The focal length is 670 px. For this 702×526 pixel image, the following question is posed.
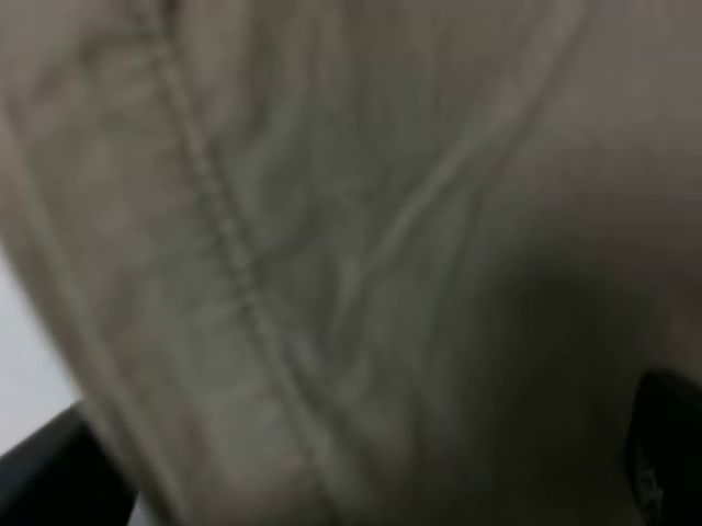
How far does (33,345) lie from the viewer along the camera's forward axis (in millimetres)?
137

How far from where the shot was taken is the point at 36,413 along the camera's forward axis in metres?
0.138

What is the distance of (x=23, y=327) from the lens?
0.136m

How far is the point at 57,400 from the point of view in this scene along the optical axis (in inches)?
5.45
